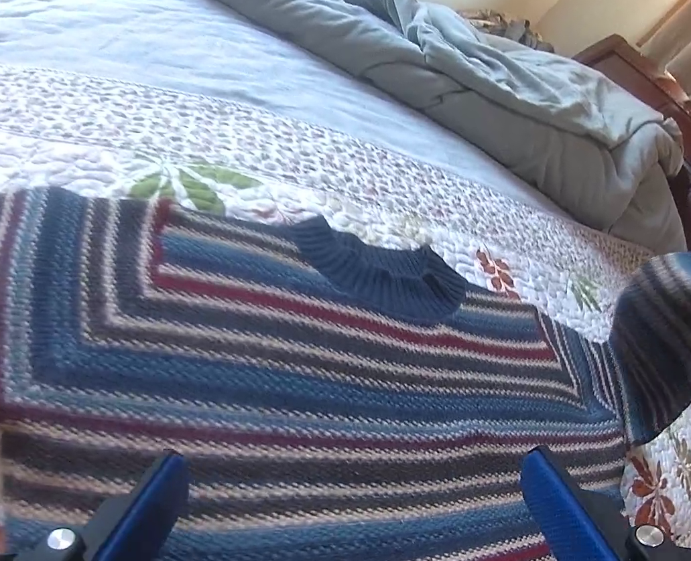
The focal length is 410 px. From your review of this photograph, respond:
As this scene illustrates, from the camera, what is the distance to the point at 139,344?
8.31 inches

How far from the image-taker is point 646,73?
3.583 ft

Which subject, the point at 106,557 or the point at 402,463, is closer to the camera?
the point at 106,557

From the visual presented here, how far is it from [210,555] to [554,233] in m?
0.724

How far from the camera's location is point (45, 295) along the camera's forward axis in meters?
0.193

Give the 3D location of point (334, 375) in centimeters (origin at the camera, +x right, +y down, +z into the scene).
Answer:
(-0.7, 6.4, 27.2)

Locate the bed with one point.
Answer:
(88, 78)

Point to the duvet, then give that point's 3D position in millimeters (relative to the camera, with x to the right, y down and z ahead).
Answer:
[490, 78], at (286, -417, 723)

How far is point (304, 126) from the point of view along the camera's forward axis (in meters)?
0.529

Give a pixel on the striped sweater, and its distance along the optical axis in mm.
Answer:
(289, 413), 234 mm

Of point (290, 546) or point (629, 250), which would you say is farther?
point (629, 250)

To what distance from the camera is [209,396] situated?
215 mm

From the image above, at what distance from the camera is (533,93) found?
739 mm

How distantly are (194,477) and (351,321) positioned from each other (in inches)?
6.71

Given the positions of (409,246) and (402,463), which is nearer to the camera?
(402,463)

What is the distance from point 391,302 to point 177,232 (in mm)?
187

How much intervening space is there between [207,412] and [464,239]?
0.406 m

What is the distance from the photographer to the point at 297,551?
17.8 centimetres

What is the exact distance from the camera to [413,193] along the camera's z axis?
533mm

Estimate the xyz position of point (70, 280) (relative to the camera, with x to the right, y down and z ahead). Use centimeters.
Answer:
(-16.7, -0.5, 20.9)
